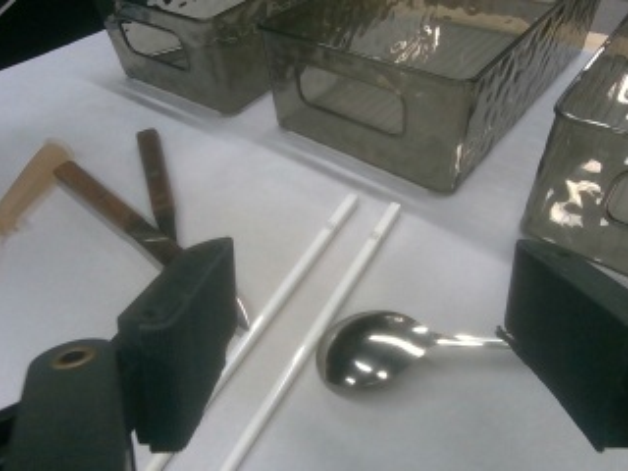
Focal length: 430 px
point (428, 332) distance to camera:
190 millimeters
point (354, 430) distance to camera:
173 millimeters
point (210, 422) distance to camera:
182 millimeters
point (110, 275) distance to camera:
244 millimeters
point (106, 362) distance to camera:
63 millimeters
